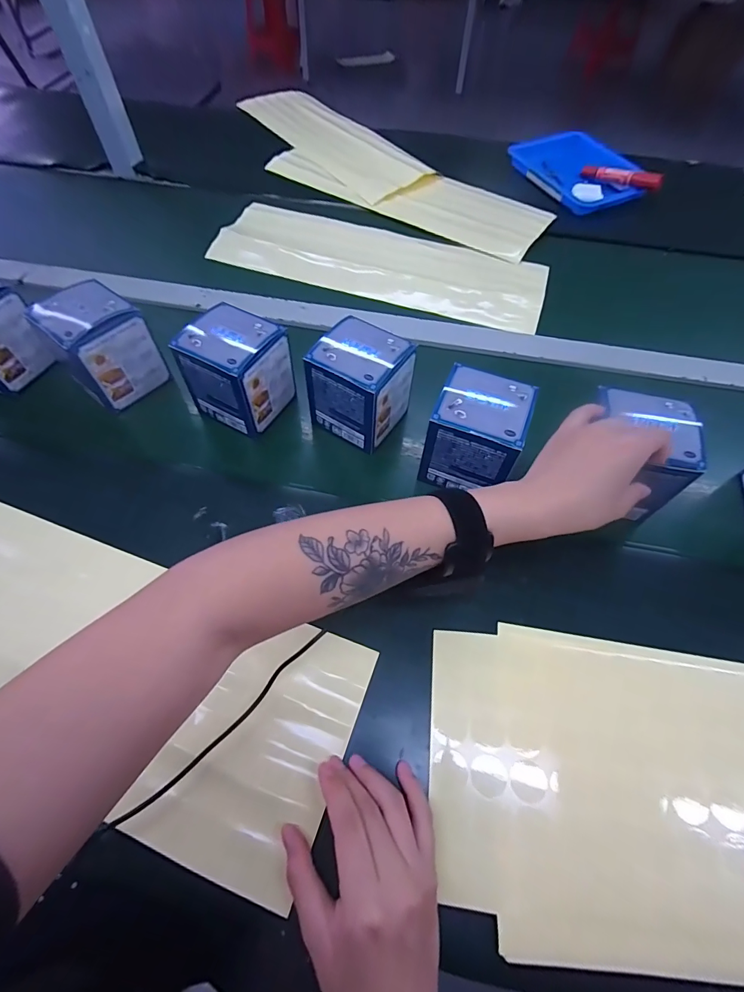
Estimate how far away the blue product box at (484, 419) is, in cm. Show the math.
Edges: (492, 373), (459, 488)
Real span across the line of sight ≈ 11.7 cm
Apparent span = sqrt((492 - 459)^2 + (488 - 373)^2) = 120 px
Focal length ≈ 410 px
Distance = focal length * real span / apparent span = 410 * 11.7 / 120 = 40.0 cm
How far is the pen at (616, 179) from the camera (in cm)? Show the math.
Edges: (580, 173), (662, 183)
Real span across the line of sight ≈ 14.3 cm
Apparent span = sqrt((662 - 580)^2 + (183 - 173)^2) = 83 px
Distance = focal length * real span / apparent span = 410 * 14.3 / 83 = 70.6 cm
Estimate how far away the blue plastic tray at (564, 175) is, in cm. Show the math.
Edges: (508, 148), (641, 195)
Real span across the line of sight ≈ 25.3 cm
Apparent span = sqrt((641 - 508)^2 + (195 - 148)^2) = 141 px
Distance = focal length * real span / apparent span = 410 * 25.3 / 141 = 73.6 cm
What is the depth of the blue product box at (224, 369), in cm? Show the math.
Edges: (232, 305), (232, 429)
Real span across the line of sight ≈ 13.0 cm
Apparent span = 429 - 305 = 124 px
Distance = focal length * real span / apparent span = 410 * 13.0 / 124 = 43.0 cm
